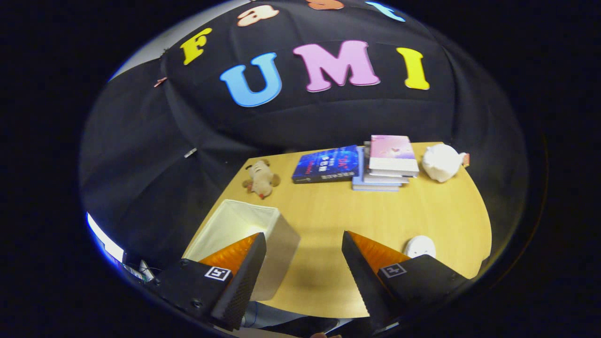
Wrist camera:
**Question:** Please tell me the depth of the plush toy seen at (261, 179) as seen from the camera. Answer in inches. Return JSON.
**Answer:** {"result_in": 25.6}

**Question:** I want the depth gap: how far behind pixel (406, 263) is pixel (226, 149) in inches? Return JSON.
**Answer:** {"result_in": 36.2}

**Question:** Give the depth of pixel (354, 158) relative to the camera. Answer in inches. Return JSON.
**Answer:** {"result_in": 22.2}

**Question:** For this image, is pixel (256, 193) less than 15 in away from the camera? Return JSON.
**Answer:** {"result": false}

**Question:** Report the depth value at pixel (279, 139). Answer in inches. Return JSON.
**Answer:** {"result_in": 34.7}

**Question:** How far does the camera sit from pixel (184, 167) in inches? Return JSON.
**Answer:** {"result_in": 32.9}

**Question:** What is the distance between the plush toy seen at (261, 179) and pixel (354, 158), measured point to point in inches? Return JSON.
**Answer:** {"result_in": 15.6}

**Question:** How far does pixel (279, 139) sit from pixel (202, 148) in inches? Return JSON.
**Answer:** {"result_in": 23.6}

